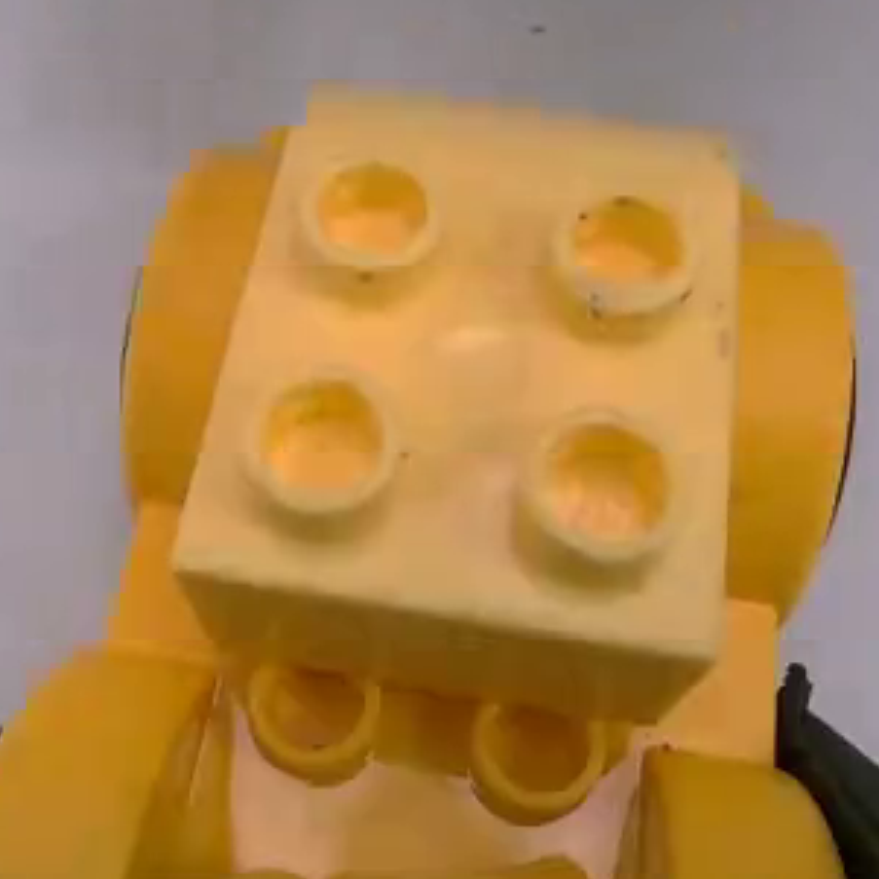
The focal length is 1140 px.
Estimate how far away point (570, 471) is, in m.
0.071
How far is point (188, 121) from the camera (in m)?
0.135
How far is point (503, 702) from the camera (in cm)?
8.0
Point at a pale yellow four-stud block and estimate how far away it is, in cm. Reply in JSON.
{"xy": [480, 392], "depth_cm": 7.4}
